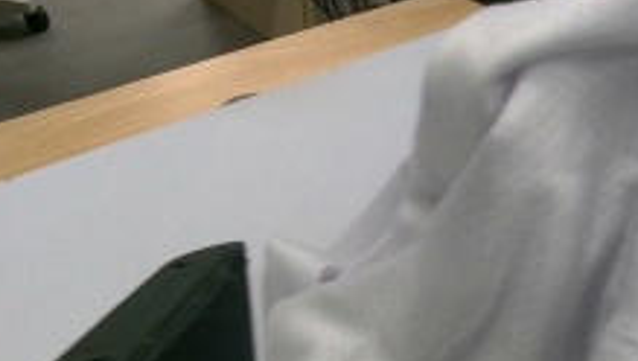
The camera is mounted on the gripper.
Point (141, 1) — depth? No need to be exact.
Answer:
approximately 214 cm
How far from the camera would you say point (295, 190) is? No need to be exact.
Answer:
approximately 34 cm
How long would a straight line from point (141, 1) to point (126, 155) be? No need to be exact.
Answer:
approximately 189 cm
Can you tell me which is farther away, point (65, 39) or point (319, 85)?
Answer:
point (65, 39)
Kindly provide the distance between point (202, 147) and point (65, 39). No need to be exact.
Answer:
approximately 172 cm
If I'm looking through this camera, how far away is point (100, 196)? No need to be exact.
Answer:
approximately 34 cm
